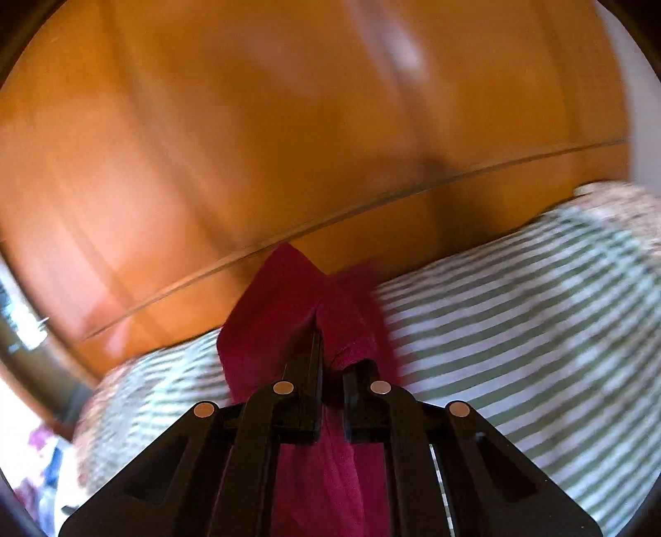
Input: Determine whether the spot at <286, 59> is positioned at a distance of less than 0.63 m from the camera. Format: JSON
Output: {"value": true}
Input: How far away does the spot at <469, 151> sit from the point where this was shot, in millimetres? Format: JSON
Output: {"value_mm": 336}
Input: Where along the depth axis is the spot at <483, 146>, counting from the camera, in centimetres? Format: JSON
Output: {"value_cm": 33}
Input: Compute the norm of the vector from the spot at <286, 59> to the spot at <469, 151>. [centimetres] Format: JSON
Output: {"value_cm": 32}
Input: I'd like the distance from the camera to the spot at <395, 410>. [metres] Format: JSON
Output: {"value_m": 0.07}
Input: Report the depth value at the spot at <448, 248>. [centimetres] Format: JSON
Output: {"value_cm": 45}
